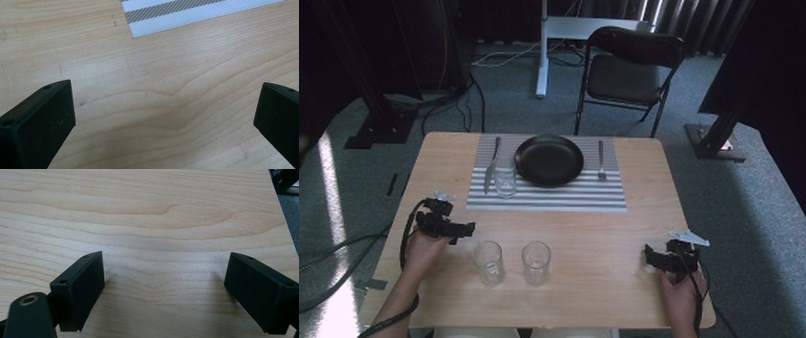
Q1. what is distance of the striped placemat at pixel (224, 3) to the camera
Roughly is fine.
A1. 17 centimetres.

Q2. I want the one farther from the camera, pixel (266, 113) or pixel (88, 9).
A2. Pixel (88, 9).

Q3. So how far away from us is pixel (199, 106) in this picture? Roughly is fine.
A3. 14 centimetres.

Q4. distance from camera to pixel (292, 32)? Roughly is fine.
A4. 16 centimetres.

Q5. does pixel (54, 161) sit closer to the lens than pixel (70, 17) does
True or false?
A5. True.

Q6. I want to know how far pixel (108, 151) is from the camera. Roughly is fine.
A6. 13 centimetres.

